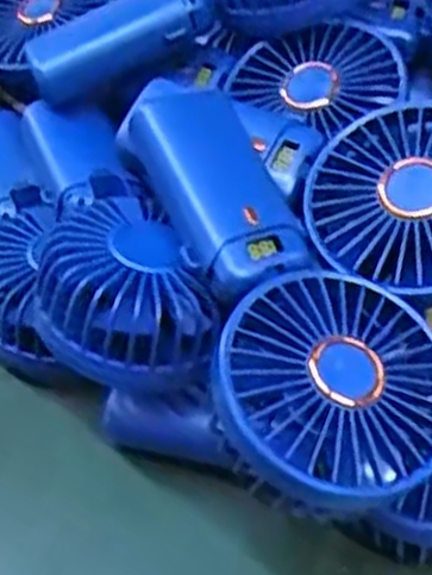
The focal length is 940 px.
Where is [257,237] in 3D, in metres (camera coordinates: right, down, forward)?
(0.016, -0.019, 0.357)

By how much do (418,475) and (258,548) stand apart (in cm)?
9.7

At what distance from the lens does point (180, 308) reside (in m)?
0.364

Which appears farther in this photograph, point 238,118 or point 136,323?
point 238,118

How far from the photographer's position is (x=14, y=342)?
436 millimetres

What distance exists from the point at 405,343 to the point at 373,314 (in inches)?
0.62

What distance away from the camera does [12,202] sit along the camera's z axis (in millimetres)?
485

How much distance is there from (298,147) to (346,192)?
0.034 metres

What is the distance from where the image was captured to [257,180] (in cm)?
38.9

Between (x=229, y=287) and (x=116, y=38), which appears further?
(x=116, y=38)

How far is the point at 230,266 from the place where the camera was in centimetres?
35.4

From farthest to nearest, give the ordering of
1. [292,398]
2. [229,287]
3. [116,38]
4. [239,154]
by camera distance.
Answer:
[116,38]
[239,154]
[229,287]
[292,398]

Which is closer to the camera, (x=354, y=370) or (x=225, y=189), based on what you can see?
(x=354, y=370)

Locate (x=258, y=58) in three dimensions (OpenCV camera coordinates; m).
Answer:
(0.021, -0.113, 0.472)

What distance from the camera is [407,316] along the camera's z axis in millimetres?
348

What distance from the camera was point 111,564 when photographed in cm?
37.7

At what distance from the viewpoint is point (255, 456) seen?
31.2 centimetres

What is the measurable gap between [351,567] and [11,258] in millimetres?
207

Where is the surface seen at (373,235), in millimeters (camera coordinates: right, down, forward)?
(62, -20, 373)

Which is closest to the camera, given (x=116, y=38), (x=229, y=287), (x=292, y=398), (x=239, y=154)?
(x=292, y=398)

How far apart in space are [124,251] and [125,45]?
13.1cm

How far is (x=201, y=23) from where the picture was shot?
46.8 centimetres

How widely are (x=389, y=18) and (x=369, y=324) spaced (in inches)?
8.18
